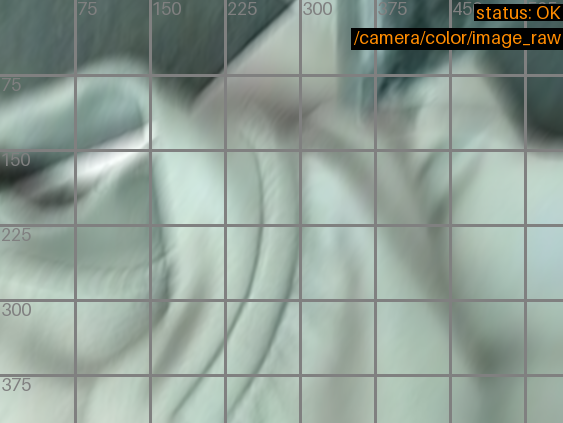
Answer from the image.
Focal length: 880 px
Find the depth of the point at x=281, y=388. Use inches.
roughly 5.8 in

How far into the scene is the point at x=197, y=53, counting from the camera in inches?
roughly 7.9 in

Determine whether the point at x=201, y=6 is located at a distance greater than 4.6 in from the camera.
yes

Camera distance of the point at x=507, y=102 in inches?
roughly 7.5 in

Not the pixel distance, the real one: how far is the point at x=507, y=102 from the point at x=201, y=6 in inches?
roughly 2.8 in

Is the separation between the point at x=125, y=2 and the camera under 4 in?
no

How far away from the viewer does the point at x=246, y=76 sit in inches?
roughly 7.3 in

